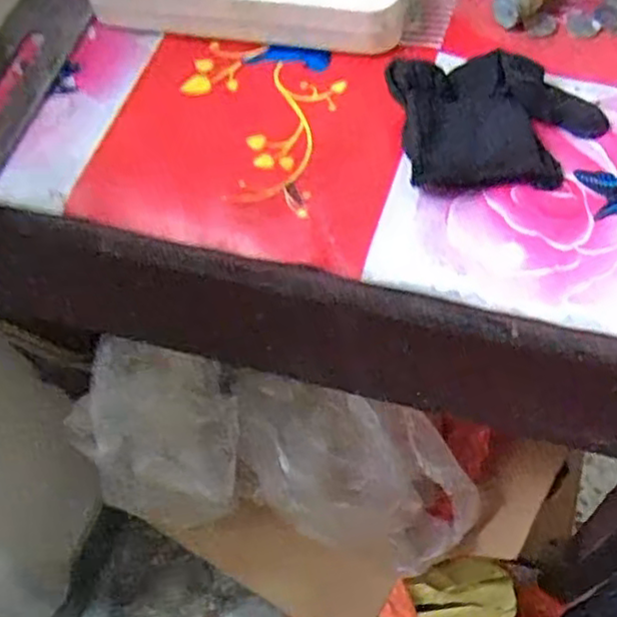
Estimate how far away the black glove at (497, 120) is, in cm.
34.8
